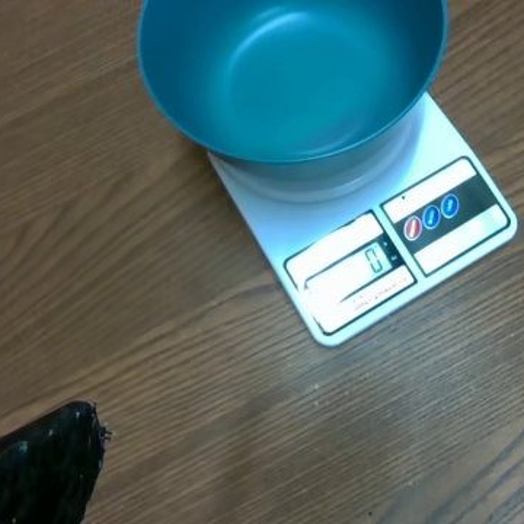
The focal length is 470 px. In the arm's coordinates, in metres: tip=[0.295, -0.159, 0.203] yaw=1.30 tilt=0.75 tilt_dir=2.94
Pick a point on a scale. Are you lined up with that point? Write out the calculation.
Scale: pixel (367, 232)
Going straight down, the gripper lands at: (349, 413)
Error right in the picture ≈ 0.012 m
Error up in the picture ≈ 0.113 m
Picture right, in the arm's axes = (cos(yaw), sin(yaw)) = (cos(1.30), sin(1.30)) = (0.267, 0.964)
Picture up, in the arm's axes = (-sin(yaw), cos(yaw)) = (-0.964, 0.267)
Move = error right × picture right + error up × picture up = 0.012 × (0.267, 0.964) + 0.113 × (-0.964, 0.267) = (-0.106, 0.042) m
New position = tip + move = (0.295, -0.159) + (-0.106, 0.042) = (0.189, -0.117) m
Distance to move = √((-0.106)² + 0.042²) = 0.114 m
Lined up (within 0.02 m)? 0.114 ≥ 0.02, so no
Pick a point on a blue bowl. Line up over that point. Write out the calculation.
Blue bowl: pixel (283, 79)
Going straight down, the gripper lands at: (349, 413)
Error right in the picture ≈ -0.042 m
Error up in the picture ≈ 0.212 m
Picture right, in the arm's axes = (cos(yaw), sin(yaw)) = (cos(1.30), sin(1.30)) = (0.267, 0.964)
Picture up, in the arm's axes = (-sin(yaw), cos(yaw)) = (-0.964, 0.267)
Move = error right × picture right + error up × picture up = -0.042 × (0.267, 0.964) + 0.212 × (-0.964, 0.267) = (-0.216, 0.016) m
New position = tip + move = (0.295, -0.159) + (-0.216, 0.016) = (0.079, -0.143) m
Distance to move = √((-0.216)² + 0.016²) = 0.217 m
Lined up to begin with (within 0.02 m)? 0.217 ≥ 0.02, so no
